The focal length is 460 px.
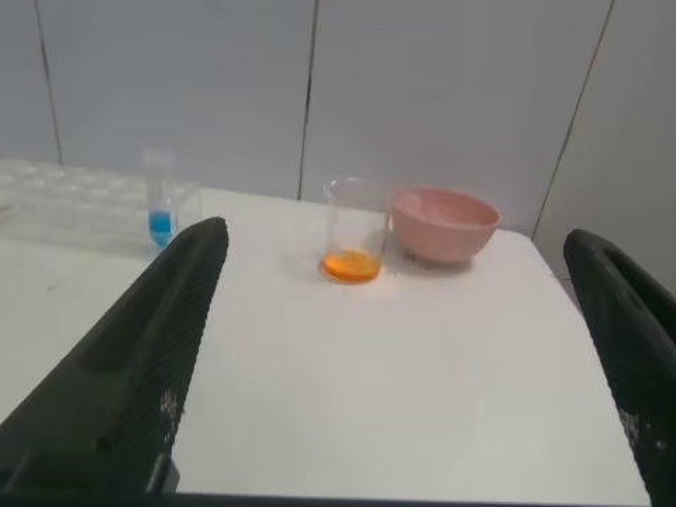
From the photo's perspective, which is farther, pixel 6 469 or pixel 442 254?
pixel 442 254

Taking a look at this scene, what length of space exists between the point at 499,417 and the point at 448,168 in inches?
17.48

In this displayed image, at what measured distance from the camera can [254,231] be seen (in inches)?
25.42

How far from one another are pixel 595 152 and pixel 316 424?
23.86 inches

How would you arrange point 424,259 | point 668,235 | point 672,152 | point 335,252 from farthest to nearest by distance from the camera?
point 668,235, point 672,152, point 424,259, point 335,252

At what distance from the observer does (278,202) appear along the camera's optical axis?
0.754m

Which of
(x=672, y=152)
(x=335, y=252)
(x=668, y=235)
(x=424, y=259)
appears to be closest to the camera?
(x=335, y=252)

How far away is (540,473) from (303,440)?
176 mm

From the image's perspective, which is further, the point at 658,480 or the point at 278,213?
the point at 278,213

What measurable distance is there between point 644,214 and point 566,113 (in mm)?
224

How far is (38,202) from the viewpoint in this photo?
0.634 metres

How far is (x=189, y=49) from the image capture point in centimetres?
67.9

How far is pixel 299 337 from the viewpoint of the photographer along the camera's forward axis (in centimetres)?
44.3

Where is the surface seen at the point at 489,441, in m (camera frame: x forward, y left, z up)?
(0.349, -0.118, -0.147)

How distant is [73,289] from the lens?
18.81 inches

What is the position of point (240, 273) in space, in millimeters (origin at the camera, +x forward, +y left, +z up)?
(539, 113, -24)

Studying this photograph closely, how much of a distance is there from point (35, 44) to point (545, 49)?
29.39 inches

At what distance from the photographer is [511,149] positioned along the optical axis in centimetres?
70.1

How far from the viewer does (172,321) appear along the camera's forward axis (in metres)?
0.089

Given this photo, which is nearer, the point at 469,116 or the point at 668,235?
the point at 469,116

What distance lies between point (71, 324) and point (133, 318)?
15.84 inches

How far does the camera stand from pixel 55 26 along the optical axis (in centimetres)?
68.3

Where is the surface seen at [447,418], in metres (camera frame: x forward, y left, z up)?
(0.366, -0.089, -0.135)
